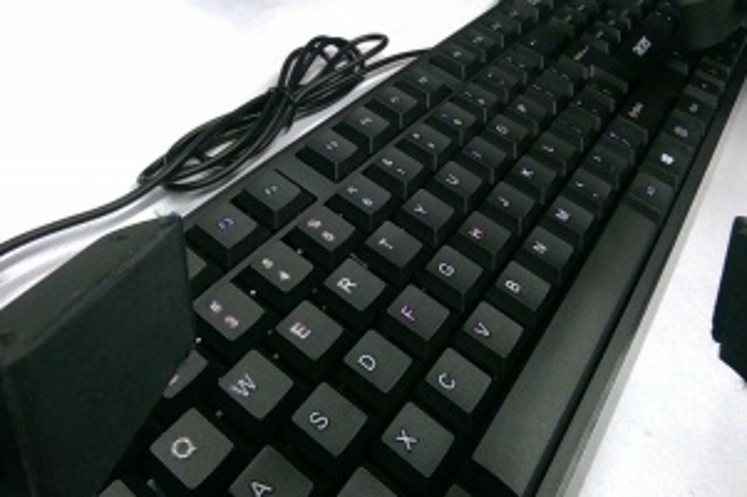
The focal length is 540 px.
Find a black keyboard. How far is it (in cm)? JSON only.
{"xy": [428, 257], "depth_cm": 17.1}
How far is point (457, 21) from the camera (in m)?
0.308
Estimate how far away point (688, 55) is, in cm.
28.8
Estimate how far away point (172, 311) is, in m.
0.082
